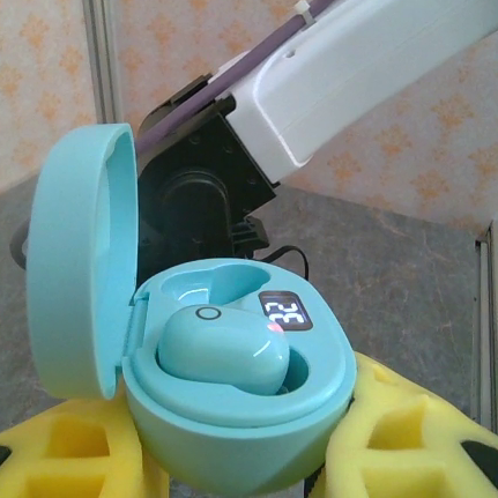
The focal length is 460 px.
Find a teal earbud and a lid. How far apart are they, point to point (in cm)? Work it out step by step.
Teal earbud: at (209, 344), depth ≈ 7.3 cm
Lid: at (81, 246), depth ≈ 6.4 cm
Gap in the image plane ≈ 2.4 cm
Depth gap = 7.3 - 6.4 = 0.9 cm
Straight-line distance = sqrt(gap in the image plane^2 + depth gap^2) = sqrt(2.4^2 + 0.9^2) = 2.6 cm
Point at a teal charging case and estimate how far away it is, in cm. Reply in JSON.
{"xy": [228, 440], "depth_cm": 6.3}
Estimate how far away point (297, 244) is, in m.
0.642
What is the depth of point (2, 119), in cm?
71.9
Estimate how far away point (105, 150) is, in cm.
7.2
